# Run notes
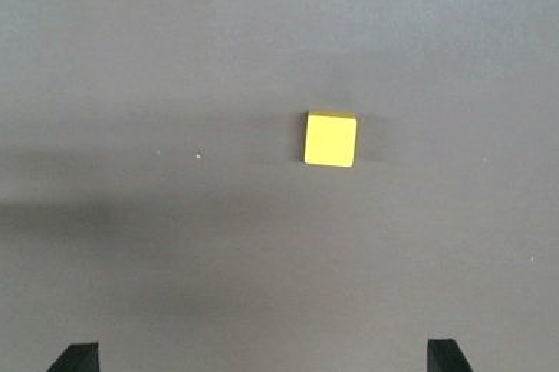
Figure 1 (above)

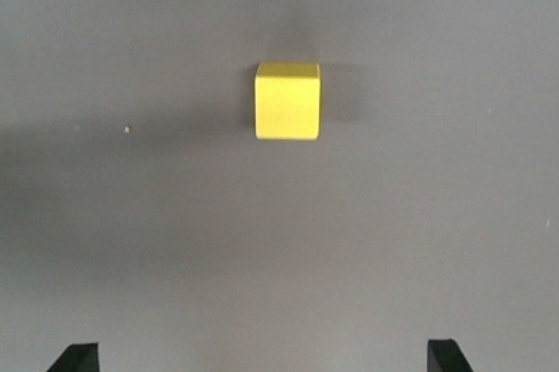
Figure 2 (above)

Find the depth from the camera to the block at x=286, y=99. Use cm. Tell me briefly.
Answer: 42.5 cm.
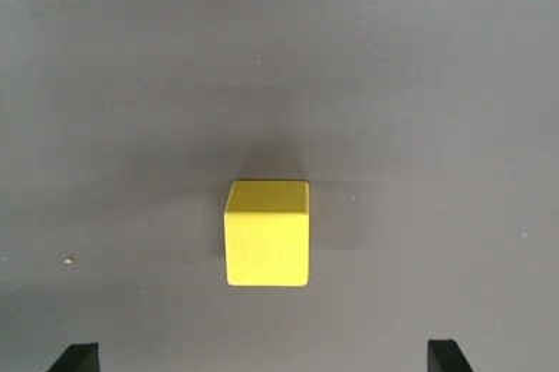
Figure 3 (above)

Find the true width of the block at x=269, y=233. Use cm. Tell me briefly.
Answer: Around 5.0 cm across.
